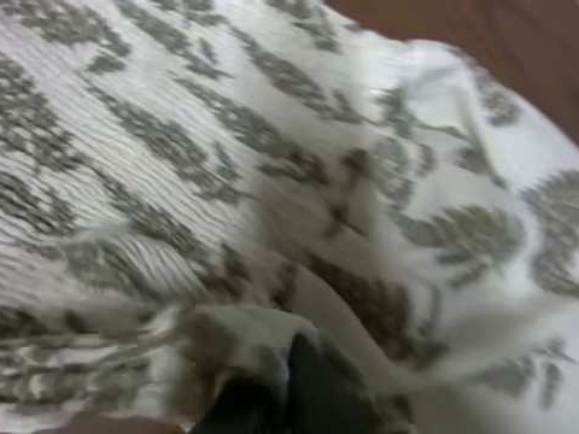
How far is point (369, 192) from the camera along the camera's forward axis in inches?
8.62

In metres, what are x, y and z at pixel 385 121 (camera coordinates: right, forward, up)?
(0.057, 0.236, 0.057)

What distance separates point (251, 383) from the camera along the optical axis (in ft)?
0.226

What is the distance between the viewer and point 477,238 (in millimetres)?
233

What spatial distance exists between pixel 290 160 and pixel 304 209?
2.7cm

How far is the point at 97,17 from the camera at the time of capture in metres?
0.187

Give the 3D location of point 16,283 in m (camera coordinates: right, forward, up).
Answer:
(-0.106, 0.146, -0.026)

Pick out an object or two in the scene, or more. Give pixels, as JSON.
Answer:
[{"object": "fabric", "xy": [247, 332]}]

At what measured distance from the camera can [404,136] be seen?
23.9 cm

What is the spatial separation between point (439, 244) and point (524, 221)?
0.229 ft

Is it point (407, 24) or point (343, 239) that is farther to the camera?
point (407, 24)

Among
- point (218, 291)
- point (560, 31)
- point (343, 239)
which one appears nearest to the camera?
point (218, 291)

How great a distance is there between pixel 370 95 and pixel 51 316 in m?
0.201

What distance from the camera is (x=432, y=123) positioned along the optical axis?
0.253 m

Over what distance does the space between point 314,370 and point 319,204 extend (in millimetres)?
139

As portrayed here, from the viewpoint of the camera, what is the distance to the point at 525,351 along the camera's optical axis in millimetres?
231

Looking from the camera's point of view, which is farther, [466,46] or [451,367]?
[466,46]

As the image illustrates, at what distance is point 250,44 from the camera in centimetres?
21.4
